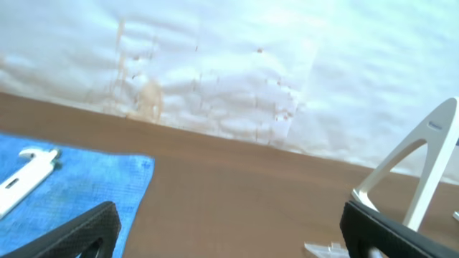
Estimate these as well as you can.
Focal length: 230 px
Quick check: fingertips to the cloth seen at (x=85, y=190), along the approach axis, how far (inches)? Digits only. 7.8
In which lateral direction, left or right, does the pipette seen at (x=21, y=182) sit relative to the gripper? left
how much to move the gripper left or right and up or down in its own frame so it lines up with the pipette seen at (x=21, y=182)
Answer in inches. left 12.0, down 5.6
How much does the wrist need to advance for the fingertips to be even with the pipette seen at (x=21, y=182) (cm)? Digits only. 17.2
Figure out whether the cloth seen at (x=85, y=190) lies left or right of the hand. left
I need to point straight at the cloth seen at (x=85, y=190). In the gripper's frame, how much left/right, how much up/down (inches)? left 9.2, down 6.9
